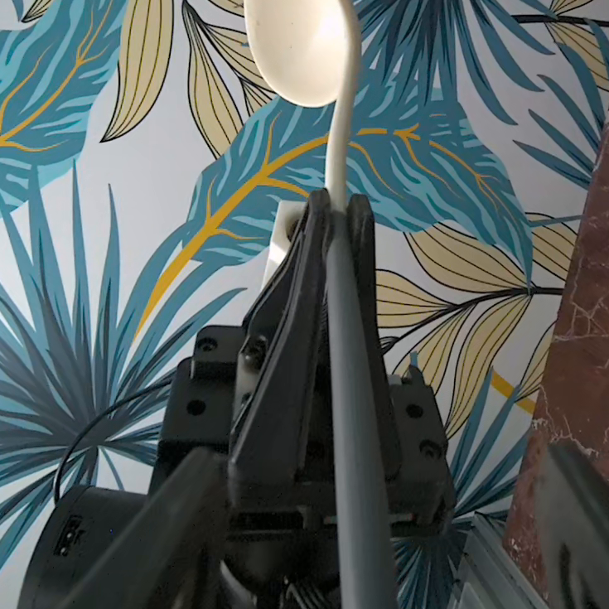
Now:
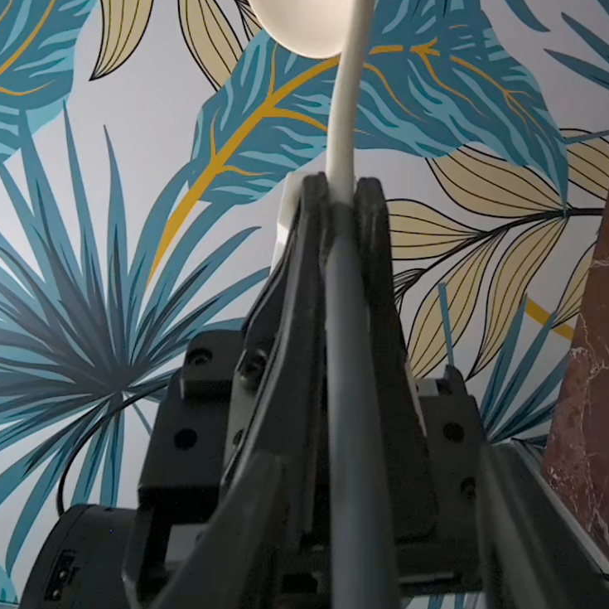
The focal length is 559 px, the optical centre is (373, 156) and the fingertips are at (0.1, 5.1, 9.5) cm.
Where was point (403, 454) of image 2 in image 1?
[383, 413]
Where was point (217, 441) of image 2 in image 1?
[224, 407]
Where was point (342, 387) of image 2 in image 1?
[342, 345]
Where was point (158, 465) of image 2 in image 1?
[175, 426]
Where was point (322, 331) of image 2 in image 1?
[323, 304]
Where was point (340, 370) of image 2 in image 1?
[340, 333]
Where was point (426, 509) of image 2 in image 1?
[394, 458]
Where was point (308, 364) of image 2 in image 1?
[310, 331]
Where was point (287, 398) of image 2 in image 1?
[292, 357]
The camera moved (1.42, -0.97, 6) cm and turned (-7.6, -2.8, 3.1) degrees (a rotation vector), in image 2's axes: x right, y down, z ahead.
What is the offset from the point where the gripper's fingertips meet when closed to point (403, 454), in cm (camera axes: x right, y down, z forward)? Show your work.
Match in image 1: (383, 413)
Lens distortion: small
Corrected for the turn = (383, 413) rotated by (7.6, 2.8, -3.1) degrees = (421, 327)
Shift in y = 327 - 454 = -127 px
Pixels from centre = 327 - 156 = 171 px
Depth = (focal length · move down - pixels from centre · move ahead) / shift = (559 · (-0.97) - 171 · 6) / (-127) = (-542.23 - 1026) / (-127) = -1568.23 / (-127) = 12.3 cm
Right of the camera ≈ 0.7 cm
Down from the camera ≈ 6.2 cm
Offset = (right, down, depth) - fingertips = (0.7, 6.2, 12.3) - (0.1, 5.1, 9.5) = (0.6, 1.1, 2.8) cm
Between the fingers? no
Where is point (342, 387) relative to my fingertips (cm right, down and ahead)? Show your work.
Match in image 1: (342, 345)
Lens distortion: small
Corrected for the turn = (342, 345) rotated by (7.6, 2.8, -3.1) degrees = (378, 266)
Shift in y = 266 - 387 = -121 px
Pixels from centre = 266 - 156 = 110 px
Depth = (focal length · move down - pixels from centre · move ahead) / shift = (559 · (-0.97) - 110 · 6) / (-121) = (-542.23 - 660) / (-121) = -1202.23 / (-121) = 9.9 cm
Right of the camera ≈ -0.6 cm
Down from the camera ≈ 3.8 cm
Offset = (right, down, depth) - fingertips = (-0.6, 3.8, 9.9) - (0.1, 5.1, 9.5) = (-0.7, -1.3, 0.4) cm
Between the fingers? maybe
